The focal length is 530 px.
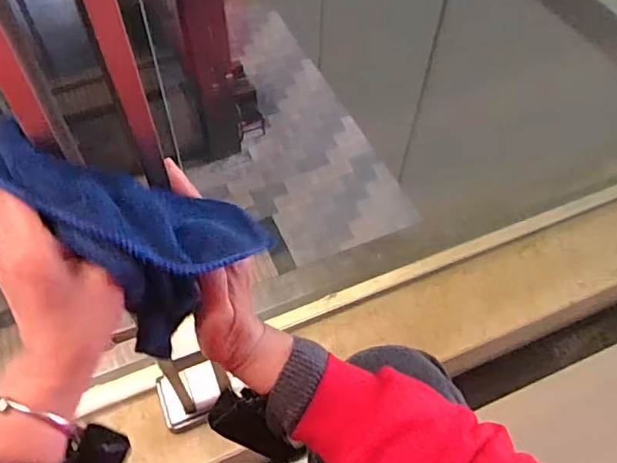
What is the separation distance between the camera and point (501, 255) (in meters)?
0.920

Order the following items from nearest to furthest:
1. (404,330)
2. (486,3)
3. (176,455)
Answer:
(176,455) → (404,330) → (486,3)

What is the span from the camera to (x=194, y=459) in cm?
71.0

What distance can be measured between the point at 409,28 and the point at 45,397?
6.622ft

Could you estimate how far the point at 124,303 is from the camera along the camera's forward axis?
326 mm

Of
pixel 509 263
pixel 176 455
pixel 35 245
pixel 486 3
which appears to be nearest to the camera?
pixel 35 245

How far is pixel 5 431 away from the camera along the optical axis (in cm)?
28.5

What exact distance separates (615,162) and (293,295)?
35.45 inches

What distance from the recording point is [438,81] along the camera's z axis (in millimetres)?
1930

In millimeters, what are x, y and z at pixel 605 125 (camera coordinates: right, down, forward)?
(698, -252, 1292)

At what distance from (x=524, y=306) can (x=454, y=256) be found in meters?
0.128

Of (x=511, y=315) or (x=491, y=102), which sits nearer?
(x=511, y=315)

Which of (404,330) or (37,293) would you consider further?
(404,330)

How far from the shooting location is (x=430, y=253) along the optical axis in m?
0.898

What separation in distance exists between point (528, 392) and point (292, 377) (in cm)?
91.3

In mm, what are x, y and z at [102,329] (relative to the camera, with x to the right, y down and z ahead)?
(-124, 59, 313)

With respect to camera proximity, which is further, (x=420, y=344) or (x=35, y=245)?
(x=420, y=344)

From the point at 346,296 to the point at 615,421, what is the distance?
0.562 meters

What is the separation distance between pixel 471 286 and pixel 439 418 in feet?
1.706

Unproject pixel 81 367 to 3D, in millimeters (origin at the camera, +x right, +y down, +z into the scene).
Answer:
(-133, 79, 303)

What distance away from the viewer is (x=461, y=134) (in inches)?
75.17

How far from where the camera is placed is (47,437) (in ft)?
0.984

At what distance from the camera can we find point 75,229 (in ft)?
0.972
